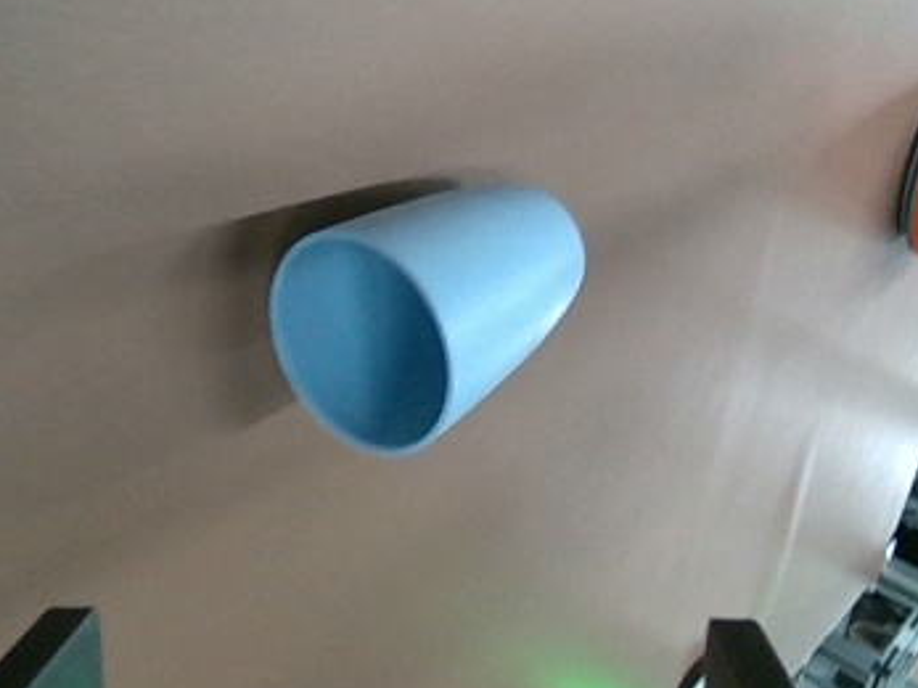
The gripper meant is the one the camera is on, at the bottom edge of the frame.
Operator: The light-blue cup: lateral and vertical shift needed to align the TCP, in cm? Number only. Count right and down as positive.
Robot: +0.9, -3.8
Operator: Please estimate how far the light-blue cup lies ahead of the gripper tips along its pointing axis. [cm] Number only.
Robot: 15.4
